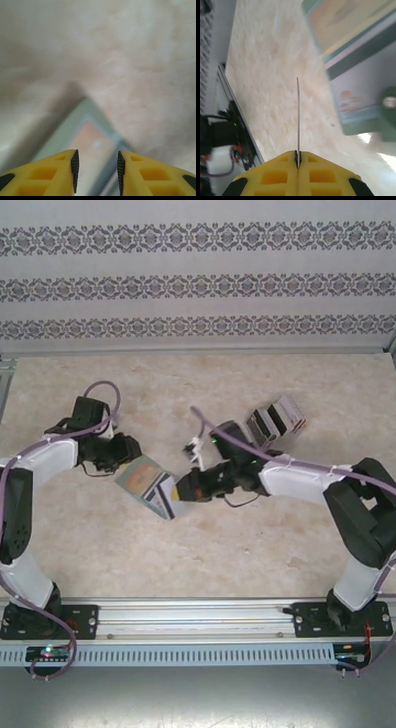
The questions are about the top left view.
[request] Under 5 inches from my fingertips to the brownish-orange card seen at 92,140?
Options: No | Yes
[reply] Yes
